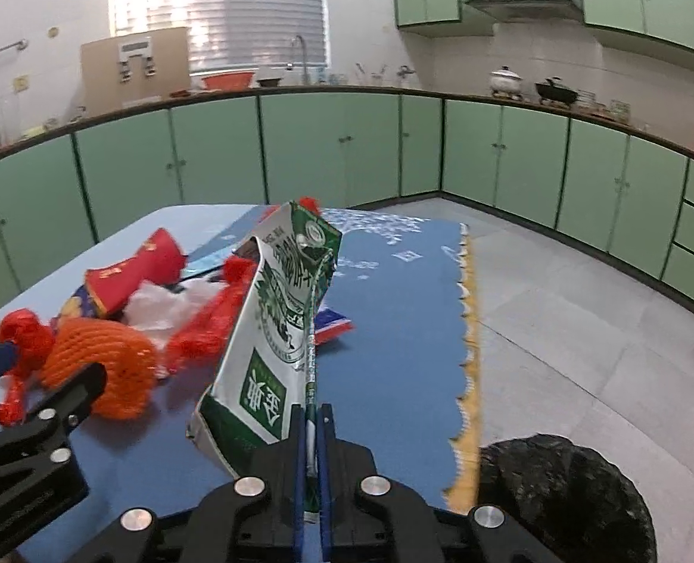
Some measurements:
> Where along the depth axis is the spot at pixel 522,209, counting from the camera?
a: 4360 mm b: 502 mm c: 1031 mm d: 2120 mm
d
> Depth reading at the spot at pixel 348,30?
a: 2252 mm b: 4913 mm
a
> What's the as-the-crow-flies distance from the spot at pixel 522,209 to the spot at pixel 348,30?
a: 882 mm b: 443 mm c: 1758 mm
c
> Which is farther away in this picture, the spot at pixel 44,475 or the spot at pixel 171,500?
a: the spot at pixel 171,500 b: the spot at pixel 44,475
a
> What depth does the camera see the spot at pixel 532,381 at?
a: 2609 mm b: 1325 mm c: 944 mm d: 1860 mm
c
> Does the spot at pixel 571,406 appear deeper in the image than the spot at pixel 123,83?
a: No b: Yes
a
